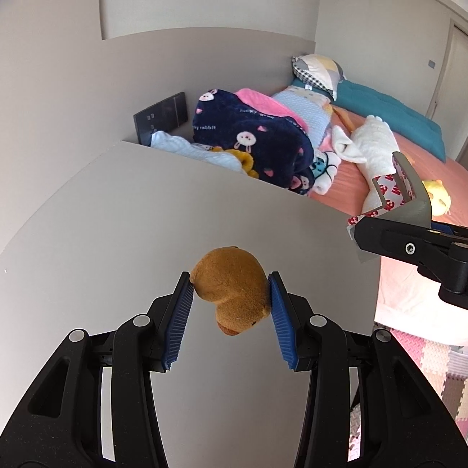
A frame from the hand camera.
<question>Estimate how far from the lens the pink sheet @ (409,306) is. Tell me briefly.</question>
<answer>The depth is 26 inches.</answer>
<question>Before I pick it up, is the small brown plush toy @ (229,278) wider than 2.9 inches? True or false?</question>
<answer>false</answer>
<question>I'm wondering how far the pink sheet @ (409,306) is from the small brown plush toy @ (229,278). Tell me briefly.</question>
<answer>About 39 inches, straight-line.</answer>
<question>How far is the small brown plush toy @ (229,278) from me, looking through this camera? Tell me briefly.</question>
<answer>Approximately 4 inches.</answer>
